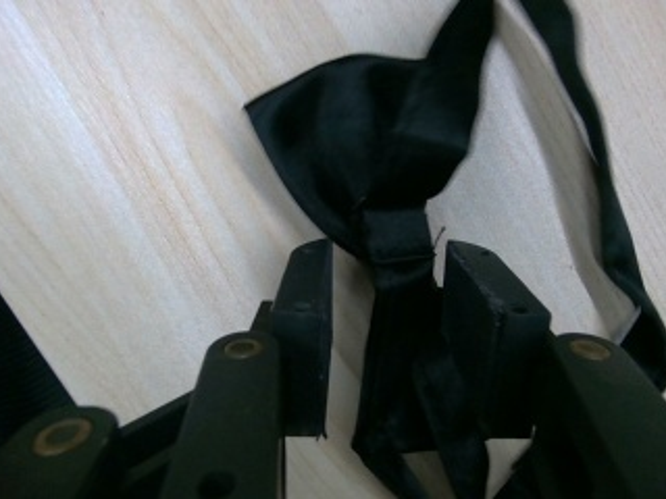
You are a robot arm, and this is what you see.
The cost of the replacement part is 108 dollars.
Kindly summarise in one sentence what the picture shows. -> The picture shows a black bow tie on a light wood-grain surface, with the jaws of a dark gripper positioned on either side of part of it.
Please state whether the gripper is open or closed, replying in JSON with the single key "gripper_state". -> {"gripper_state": "open"}
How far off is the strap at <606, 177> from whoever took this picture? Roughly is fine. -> 122 millimeters
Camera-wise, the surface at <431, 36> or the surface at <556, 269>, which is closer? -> the surface at <431, 36>
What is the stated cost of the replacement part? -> The replacement part costs 108 dollars.
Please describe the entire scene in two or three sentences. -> A black bow tie with a shiny fabric finish lies on a pale surface with a wood-grain pattern. Two dark gripper jaws extend from the bottom of the view, with part of the fabric lying between them. A narrow black band curves down the right side of the scene.
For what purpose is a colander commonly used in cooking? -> A colander is commonly used to drain liquid from foods such as pasta or washed vegetables.
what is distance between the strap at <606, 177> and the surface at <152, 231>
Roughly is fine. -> 124 millimeters
